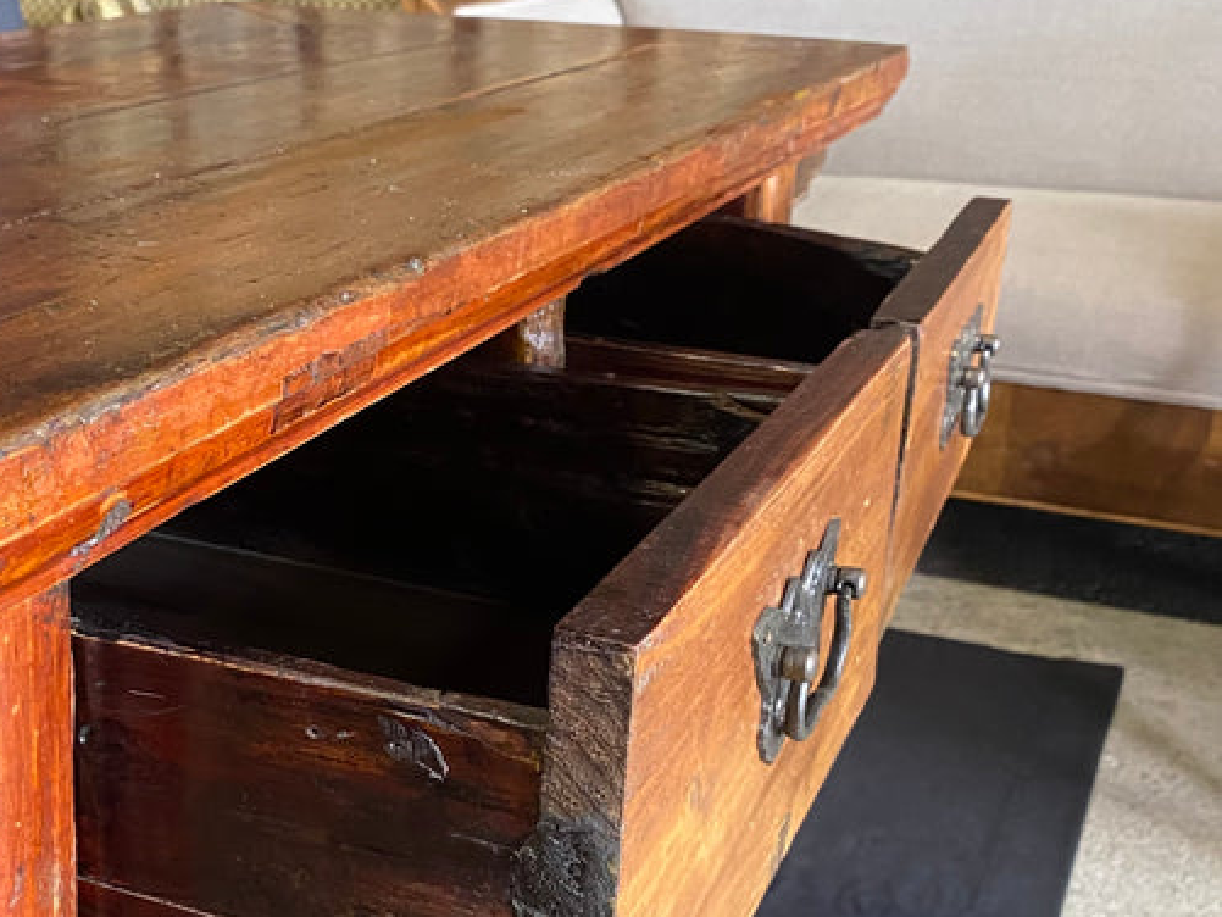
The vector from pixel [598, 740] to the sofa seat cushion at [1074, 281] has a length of 8 ft.
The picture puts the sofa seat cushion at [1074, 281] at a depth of 13 ft.
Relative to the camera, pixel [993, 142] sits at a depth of 15 ft.
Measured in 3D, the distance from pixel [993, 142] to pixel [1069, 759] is 5 ft.
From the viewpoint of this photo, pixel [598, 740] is 6 ft away.
